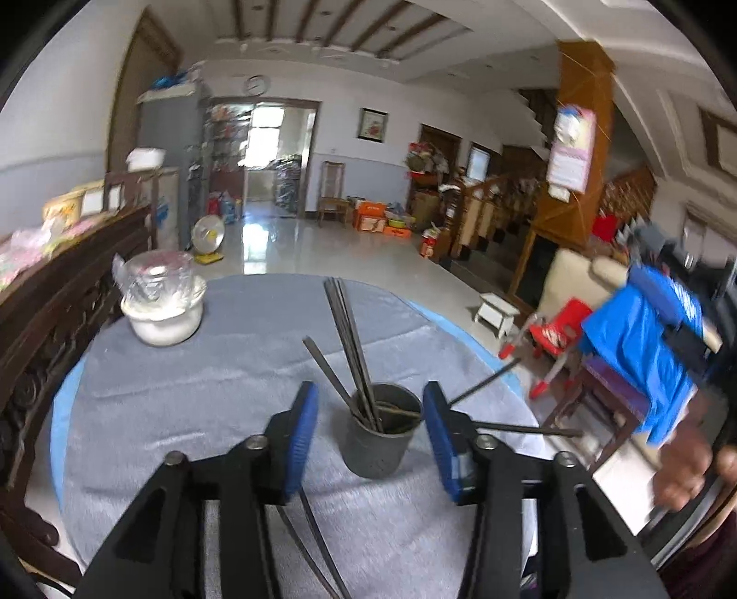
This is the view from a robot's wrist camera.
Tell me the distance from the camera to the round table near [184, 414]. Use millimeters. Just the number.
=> 323
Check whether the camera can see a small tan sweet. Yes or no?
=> No
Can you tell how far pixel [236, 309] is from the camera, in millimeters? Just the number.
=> 595
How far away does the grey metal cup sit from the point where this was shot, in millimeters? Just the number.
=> 260
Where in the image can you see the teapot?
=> Can't see any teapot
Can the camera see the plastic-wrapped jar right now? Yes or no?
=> Yes
